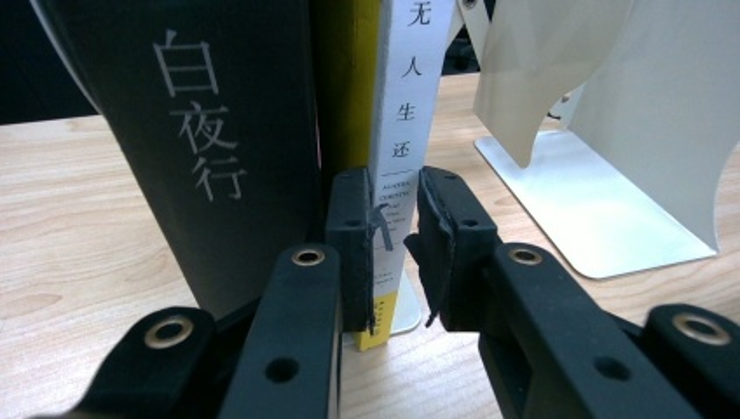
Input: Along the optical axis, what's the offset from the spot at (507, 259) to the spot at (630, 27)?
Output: 159 mm
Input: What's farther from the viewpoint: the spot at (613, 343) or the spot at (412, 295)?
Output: The spot at (412, 295)
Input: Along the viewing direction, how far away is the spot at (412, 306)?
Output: 179 mm
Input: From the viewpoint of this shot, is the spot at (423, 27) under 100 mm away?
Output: Yes
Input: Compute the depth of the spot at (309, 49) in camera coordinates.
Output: 74 mm
